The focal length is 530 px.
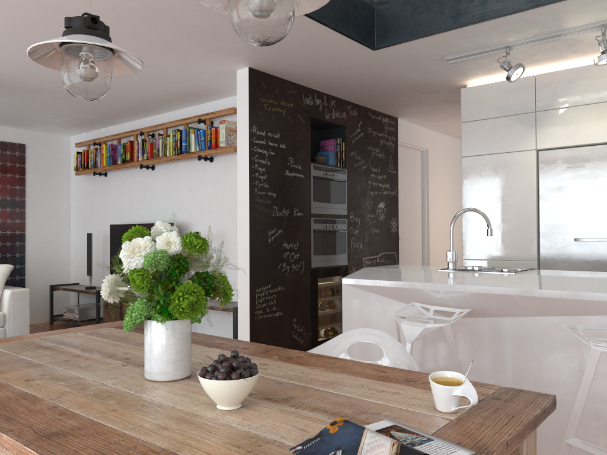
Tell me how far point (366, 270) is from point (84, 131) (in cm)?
497

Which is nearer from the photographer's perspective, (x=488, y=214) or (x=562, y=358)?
(x=562, y=358)

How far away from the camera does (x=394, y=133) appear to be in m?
6.12

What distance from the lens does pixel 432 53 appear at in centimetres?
399

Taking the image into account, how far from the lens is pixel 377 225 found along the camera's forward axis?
580 cm

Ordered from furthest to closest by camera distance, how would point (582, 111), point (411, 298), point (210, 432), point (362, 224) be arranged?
point (362, 224) → point (582, 111) → point (411, 298) → point (210, 432)

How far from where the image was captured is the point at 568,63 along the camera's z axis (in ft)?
13.9

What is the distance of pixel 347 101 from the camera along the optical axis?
5369 mm

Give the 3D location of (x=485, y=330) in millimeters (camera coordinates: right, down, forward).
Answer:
(945, 538, 2735)

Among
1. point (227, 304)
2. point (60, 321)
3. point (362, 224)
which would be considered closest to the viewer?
point (227, 304)

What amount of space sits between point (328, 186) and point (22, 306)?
3327mm

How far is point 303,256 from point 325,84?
158cm

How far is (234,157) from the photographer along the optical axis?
17.0ft

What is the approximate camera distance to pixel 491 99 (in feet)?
14.9

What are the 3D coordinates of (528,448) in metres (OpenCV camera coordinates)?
(0.53, 0.52, 1.24)

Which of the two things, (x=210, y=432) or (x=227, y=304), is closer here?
(x=210, y=432)

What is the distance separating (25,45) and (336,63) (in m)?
2.30

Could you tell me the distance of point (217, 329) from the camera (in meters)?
5.31

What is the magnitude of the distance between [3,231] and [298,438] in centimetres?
664

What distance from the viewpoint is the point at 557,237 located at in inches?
166

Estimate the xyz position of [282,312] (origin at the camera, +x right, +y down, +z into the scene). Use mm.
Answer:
(-182, 738, 4558)

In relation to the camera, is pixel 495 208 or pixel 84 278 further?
pixel 84 278

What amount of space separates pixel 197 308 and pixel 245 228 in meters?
2.90
